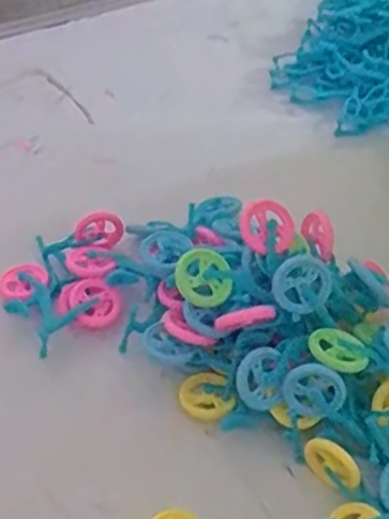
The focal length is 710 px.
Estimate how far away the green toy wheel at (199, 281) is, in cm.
34.9
